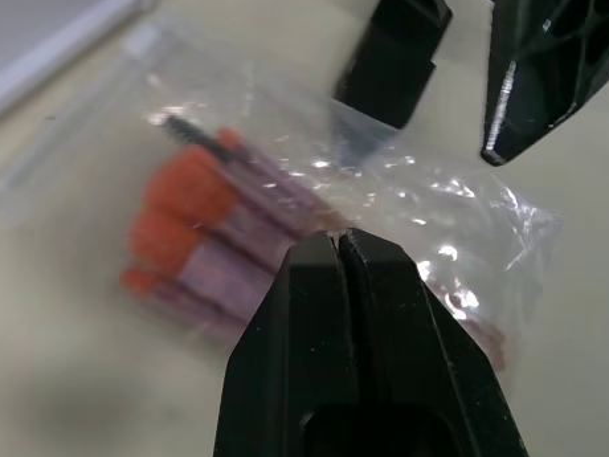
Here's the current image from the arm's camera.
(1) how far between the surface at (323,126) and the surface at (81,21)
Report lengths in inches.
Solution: 3.3 in
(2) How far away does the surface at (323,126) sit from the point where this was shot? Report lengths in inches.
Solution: 7.0 in
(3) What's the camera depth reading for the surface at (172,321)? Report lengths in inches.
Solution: 5.1 in
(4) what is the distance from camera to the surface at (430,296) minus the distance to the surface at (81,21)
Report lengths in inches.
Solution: -3.2 in
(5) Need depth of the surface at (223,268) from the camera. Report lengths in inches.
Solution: 5.4 in
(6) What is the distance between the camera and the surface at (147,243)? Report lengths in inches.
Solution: 5.4 in
